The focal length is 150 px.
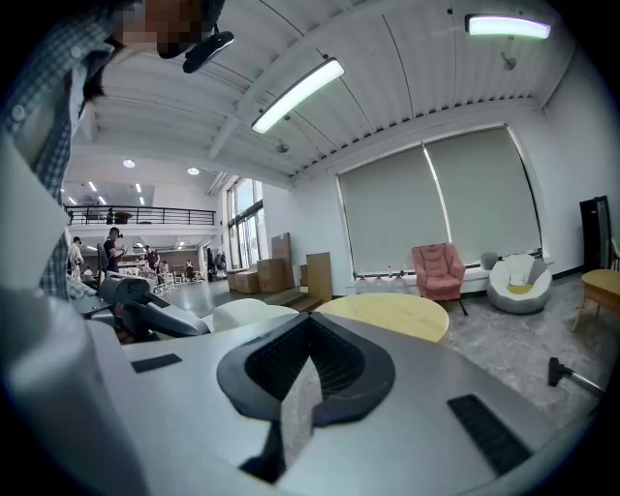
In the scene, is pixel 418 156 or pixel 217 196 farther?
pixel 217 196

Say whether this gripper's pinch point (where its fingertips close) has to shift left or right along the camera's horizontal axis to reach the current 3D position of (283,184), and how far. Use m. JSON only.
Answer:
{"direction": "left", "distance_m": 0.596}

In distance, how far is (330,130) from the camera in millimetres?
1972

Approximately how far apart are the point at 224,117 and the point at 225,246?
551.9 centimetres

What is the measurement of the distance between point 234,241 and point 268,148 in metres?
4.692

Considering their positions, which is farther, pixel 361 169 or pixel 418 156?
pixel 361 169

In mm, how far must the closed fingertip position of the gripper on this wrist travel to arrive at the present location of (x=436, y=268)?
2299

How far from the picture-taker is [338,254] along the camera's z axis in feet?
8.900

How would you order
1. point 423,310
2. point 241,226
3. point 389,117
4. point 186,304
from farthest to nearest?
1. point 241,226
2. point 186,304
3. point 389,117
4. point 423,310

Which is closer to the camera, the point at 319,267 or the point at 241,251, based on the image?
the point at 319,267

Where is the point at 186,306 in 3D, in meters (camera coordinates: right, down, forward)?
(-2.315, 1.187, 2.141)

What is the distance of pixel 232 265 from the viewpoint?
6013 millimetres

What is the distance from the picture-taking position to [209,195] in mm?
6403

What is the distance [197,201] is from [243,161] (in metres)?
5.560

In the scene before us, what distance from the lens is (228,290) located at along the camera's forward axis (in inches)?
138.21

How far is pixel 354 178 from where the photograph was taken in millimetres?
2635

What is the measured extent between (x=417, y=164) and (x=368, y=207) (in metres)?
1.107

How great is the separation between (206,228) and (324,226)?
622.3cm

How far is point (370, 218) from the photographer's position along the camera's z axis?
2.463 metres

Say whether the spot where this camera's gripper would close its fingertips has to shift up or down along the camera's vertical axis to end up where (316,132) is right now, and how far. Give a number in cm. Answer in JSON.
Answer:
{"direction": "up", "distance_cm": 179.9}

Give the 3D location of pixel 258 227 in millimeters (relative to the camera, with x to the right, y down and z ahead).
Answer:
(-1789, -552, 4866)

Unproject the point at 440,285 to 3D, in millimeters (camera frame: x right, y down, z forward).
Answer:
(1442, 468, 1285)

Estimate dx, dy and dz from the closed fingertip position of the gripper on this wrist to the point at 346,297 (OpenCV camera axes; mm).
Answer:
(214, 262, 698)

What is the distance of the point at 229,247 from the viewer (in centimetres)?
604.8

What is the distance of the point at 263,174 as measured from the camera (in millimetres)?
2711

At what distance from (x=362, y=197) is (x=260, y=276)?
2592 millimetres

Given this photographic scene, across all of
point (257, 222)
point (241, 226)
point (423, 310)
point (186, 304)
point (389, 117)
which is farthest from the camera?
point (241, 226)
